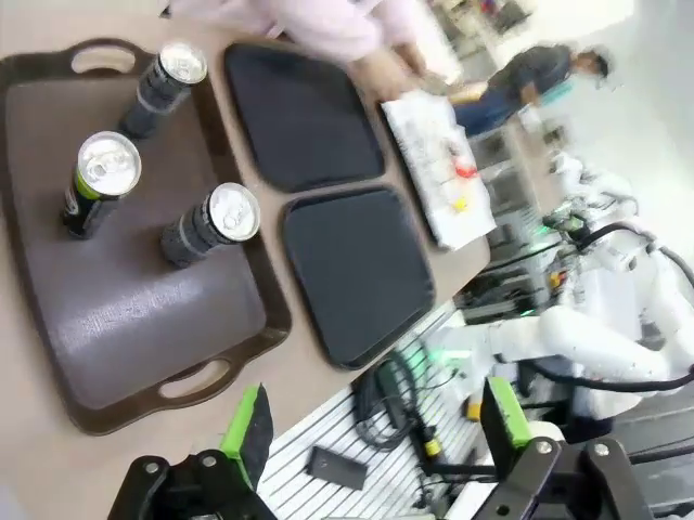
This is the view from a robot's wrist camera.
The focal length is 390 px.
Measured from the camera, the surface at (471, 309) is 275.9 centimeters away.
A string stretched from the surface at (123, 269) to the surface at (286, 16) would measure 47.2 centimeters.
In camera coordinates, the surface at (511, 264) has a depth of 268.7 centimeters.
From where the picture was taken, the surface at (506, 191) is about 257.9 centimeters away.
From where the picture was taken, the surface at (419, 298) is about 73.9 centimeters away.
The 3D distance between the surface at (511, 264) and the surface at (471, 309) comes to 43.8 centimeters.
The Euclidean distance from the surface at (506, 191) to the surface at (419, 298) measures 216.7 centimeters.
